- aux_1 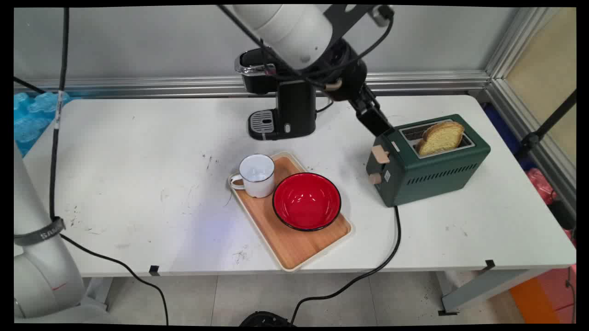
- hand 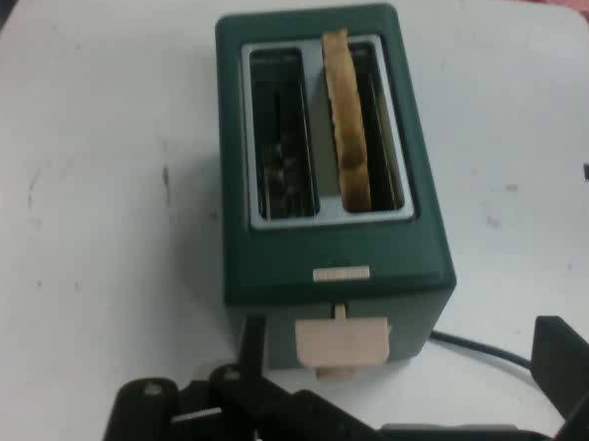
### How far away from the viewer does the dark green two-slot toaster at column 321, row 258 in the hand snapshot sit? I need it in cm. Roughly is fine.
32 centimetres

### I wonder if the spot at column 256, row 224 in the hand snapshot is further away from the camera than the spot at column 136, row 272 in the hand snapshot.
nope

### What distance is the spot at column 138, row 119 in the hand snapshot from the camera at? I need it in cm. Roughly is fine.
56 centimetres

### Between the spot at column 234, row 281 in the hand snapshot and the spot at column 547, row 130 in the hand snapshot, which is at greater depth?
the spot at column 547, row 130 in the hand snapshot

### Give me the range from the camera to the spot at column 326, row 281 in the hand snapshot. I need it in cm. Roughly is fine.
32 centimetres

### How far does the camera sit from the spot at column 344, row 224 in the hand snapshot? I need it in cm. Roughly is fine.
33 centimetres

